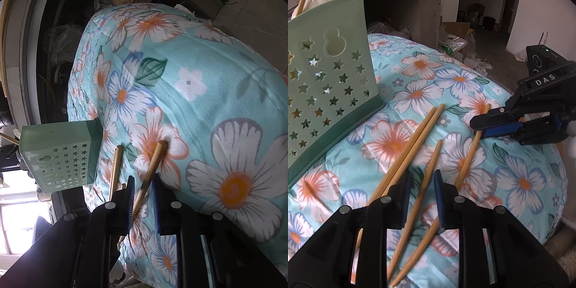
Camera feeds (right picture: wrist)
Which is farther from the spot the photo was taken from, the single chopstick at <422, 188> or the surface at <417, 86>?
The surface at <417, 86>.
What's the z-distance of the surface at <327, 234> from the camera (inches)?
Close to 1.7 inches.
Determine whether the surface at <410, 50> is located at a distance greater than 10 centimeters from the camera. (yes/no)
Yes.
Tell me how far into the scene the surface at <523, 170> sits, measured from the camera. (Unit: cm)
The camera is 12.8 centimeters from the surface at <523, 170>.
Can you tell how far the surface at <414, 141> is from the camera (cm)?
Roughly 13.7 centimeters.
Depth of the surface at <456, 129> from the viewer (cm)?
Roughly 15.0 centimeters from the viewpoint.
